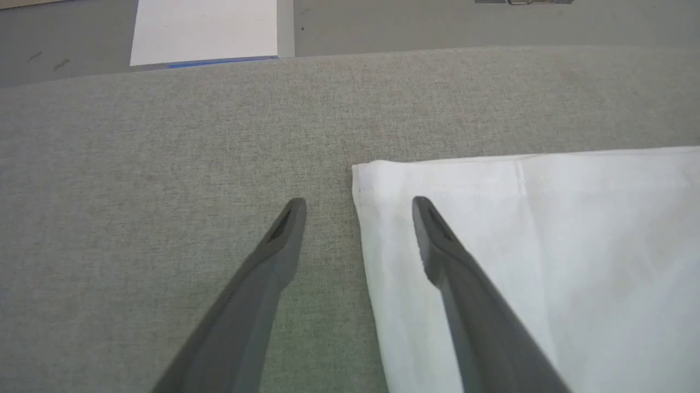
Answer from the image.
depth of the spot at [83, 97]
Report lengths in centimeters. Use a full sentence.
The camera is separated from the spot at [83, 97] by 15.5 cm.
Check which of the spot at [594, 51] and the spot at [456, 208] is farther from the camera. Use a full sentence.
In terms of distance to the camera, between the spot at [594, 51] and the spot at [456, 208] the larger belongs to the spot at [594, 51].
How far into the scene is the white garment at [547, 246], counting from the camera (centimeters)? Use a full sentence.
The camera sees the white garment at [547, 246] at a depth of 12.8 cm.
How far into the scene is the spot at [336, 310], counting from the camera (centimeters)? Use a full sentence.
From where the picture was taken, the spot at [336, 310] is about 12.3 cm away.
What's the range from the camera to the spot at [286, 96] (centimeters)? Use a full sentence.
From where the picture was taken, the spot at [286, 96] is about 15.3 cm away.
